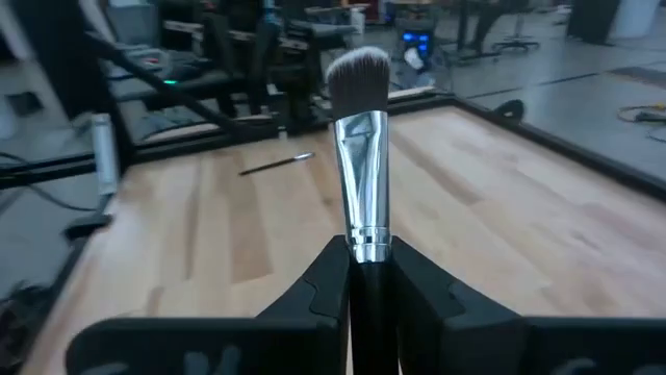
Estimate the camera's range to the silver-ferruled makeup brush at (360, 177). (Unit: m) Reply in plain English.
The silver-ferruled makeup brush at (360, 177) is at a depth of 0.09 m.
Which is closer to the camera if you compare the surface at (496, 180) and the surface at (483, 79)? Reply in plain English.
When the surface at (496, 180) and the surface at (483, 79) are compared by distance to the camera, the closer is the surface at (496, 180).
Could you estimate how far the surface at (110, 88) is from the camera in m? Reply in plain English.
The range from the camera to the surface at (110, 88) is 0.60 m.
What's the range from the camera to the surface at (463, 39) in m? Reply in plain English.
From the lens, the surface at (463, 39) is about 4.61 m away.
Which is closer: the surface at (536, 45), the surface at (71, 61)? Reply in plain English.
Looking at the surface at (536, 45) and the surface at (71, 61), what sits nearer the lens is the surface at (71, 61).
